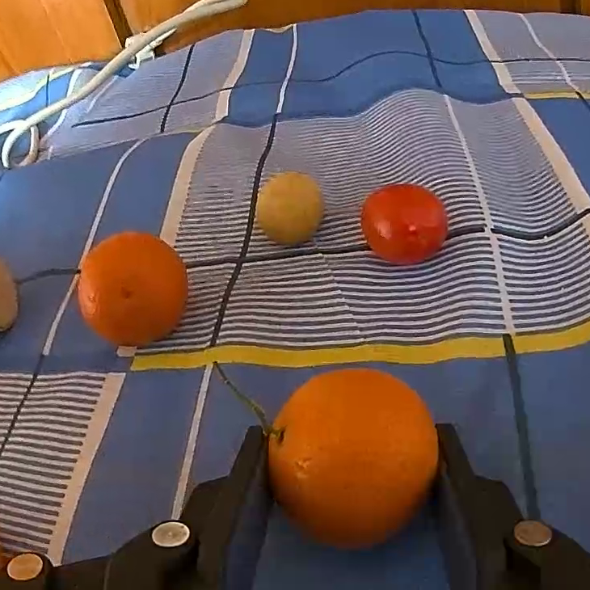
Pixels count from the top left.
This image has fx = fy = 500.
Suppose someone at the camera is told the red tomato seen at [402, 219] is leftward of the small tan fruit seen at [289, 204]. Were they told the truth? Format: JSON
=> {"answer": "no"}
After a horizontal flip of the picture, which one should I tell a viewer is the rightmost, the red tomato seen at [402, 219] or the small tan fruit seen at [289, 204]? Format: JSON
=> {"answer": "the small tan fruit"}
